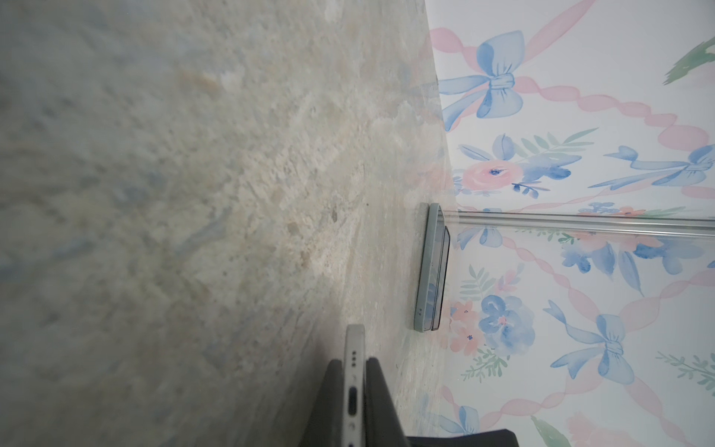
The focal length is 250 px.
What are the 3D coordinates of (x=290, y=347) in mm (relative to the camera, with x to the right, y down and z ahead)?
(-23, 42, 95)

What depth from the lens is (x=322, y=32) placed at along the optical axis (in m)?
0.099

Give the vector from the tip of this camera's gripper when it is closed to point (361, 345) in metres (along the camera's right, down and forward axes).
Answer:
(0.005, -0.010, -0.001)

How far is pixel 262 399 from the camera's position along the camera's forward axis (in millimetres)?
84

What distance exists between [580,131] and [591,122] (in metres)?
0.024

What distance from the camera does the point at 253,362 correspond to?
0.259 ft

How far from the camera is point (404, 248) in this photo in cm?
23.0

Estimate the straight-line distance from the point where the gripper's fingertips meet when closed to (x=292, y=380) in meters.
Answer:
0.022

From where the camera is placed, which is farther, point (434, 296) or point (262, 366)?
point (434, 296)

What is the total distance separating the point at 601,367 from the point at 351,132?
2.770ft

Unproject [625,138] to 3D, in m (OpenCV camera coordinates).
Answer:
(0.436, -0.136, 0.396)

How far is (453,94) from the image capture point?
1.225 feet

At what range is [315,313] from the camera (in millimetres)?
108

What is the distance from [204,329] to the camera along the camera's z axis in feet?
0.210

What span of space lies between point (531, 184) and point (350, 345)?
0.650m

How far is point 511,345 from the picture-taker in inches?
26.86

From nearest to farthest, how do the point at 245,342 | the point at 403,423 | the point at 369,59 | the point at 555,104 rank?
1. the point at 245,342
2. the point at 369,59
3. the point at 403,423
4. the point at 555,104

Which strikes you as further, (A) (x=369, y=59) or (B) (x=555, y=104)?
(B) (x=555, y=104)

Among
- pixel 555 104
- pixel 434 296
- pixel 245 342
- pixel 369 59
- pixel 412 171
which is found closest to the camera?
pixel 245 342

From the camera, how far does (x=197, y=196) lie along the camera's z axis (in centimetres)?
6.0

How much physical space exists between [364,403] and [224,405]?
0.040 m

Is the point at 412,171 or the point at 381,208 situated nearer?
the point at 381,208

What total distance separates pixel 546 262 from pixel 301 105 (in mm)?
839

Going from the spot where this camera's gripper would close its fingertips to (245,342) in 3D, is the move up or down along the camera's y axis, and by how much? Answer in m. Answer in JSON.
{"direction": "up", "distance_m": 0.019}

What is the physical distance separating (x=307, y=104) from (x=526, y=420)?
0.862 metres

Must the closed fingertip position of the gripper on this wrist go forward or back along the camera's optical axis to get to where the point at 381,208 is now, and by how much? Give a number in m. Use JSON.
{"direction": "forward", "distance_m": 0.076}

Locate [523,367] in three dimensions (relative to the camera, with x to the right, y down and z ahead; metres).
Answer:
(0.457, 0.342, 0.660)
